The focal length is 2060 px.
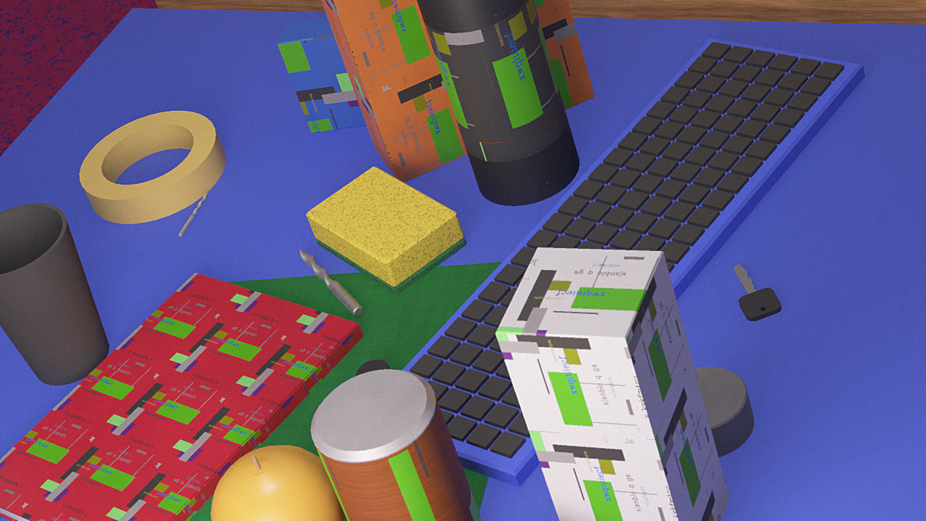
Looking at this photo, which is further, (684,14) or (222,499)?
(684,14)

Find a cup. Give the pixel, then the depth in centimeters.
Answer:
[48,296], 139.3 centimeters

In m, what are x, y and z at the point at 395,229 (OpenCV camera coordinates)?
(-0.047, -0.021, 1.432)

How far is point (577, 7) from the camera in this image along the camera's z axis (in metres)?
1.692

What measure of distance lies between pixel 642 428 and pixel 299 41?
0.586 metres

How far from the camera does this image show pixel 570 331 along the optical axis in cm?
105.0

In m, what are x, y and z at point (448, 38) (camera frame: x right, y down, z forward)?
(-0.009, -0.149, 1.386)

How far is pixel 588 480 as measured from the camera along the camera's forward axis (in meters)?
1.119

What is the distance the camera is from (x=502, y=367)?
1.310 m

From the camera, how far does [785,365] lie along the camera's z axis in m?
1.268

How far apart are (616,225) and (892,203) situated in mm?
183

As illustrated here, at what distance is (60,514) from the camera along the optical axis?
132.2 centimetres

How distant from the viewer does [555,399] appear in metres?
1.083

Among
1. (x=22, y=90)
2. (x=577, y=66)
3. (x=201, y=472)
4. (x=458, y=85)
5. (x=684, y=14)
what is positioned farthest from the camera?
(x=22, y=90)

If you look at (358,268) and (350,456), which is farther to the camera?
(358,268)

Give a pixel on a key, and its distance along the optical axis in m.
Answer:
(756, 299), 1.316 m

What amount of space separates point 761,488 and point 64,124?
0.773m

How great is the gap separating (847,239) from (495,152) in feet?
0.836

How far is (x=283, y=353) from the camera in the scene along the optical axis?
4.556 ft
